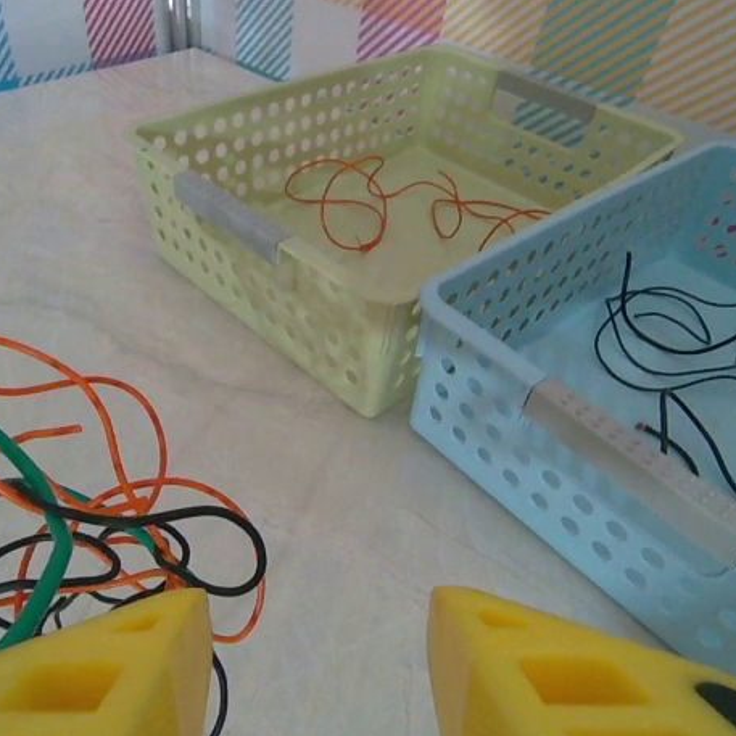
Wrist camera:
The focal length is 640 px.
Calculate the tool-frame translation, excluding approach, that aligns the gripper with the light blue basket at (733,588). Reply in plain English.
Go 0.134 metres right and 0.075 metres down.

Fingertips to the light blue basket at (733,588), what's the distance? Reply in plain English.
Something like 0.175 metres.

